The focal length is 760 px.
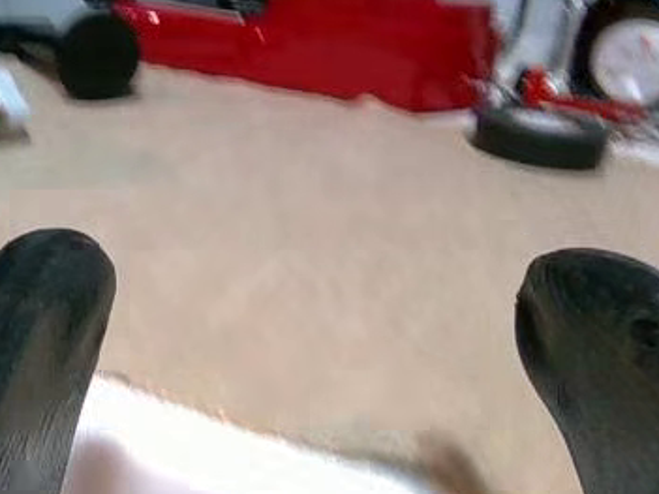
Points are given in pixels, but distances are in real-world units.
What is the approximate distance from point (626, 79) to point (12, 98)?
16.26 inches

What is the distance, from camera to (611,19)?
52.7 centimetres

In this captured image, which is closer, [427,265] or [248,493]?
[248,493]

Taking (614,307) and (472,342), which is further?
(472,342)

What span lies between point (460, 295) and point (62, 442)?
0.500 ft

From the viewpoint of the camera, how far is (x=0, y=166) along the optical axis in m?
0.267

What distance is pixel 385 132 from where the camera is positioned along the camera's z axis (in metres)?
0.409

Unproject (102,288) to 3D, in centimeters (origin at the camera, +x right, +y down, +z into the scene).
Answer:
(-3.0, 0.6, 9.9)

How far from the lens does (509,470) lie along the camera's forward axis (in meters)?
0.152

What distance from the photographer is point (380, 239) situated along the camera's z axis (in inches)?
10.07

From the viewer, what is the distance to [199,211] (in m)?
0.256

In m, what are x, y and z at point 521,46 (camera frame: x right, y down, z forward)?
(0.146, -0.155, 0.594)

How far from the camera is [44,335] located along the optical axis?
75 mm

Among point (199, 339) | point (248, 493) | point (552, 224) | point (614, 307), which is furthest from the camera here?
point (552, 224)

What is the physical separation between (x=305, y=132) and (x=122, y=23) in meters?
0.115

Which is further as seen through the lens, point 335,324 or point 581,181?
point 581,181

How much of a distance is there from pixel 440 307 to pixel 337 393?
0.188 ft

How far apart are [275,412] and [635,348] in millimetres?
90

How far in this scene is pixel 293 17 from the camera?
46.5 cm

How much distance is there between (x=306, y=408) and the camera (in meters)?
0.159

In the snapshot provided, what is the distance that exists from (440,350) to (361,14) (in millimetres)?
315

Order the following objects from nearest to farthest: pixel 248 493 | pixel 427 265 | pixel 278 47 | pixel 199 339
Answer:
pixel 248 493 → pixel 199 339 → pixel 427 265 → pixel 278 47

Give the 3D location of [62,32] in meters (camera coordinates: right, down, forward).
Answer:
(-0.138, -0.111, 0.375)
